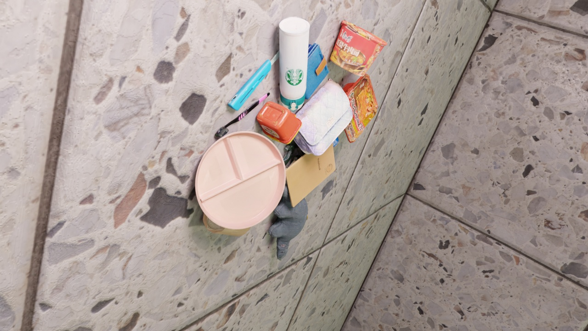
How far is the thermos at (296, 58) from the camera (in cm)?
98.0
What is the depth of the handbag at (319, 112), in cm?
117.5
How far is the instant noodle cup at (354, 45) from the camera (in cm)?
116.4
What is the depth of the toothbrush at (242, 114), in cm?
96.8
